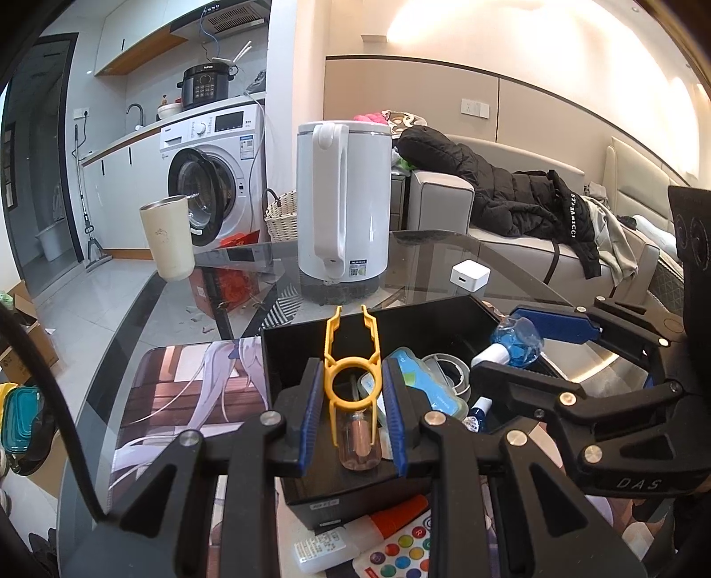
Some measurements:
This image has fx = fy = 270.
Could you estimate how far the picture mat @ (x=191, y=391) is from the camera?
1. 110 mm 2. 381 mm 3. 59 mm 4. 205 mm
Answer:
4.
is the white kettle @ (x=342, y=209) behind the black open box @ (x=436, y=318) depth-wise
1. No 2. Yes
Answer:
2.
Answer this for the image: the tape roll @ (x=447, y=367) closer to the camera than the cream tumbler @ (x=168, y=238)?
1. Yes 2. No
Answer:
1.
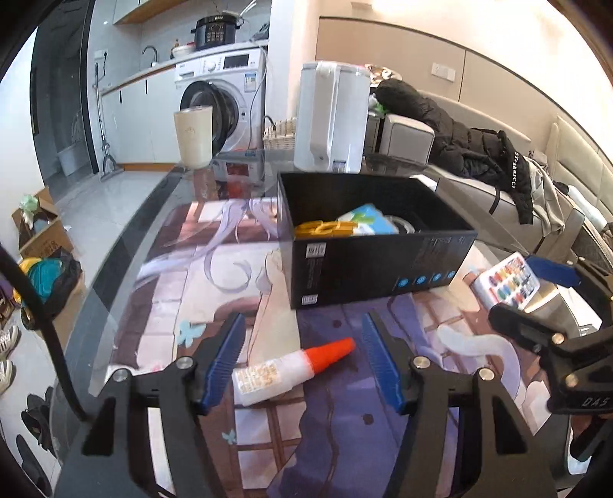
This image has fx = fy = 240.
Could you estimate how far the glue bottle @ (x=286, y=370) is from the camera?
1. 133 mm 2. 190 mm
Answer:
1.
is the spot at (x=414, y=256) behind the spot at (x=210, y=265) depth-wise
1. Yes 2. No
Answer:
2.
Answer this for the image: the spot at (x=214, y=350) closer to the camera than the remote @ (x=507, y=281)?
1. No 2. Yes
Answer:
2.
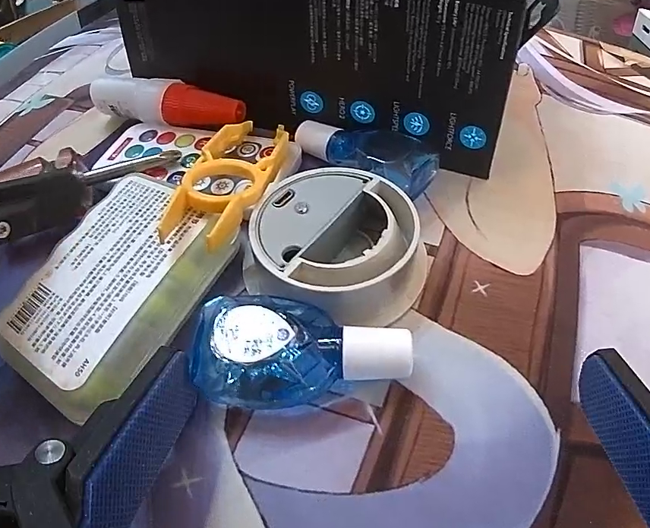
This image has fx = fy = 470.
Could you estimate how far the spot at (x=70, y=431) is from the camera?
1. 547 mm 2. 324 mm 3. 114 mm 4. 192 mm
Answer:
3.
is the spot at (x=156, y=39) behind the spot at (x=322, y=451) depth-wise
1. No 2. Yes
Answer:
2.
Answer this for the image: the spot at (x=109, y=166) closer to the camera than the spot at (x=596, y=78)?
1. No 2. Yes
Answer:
2.
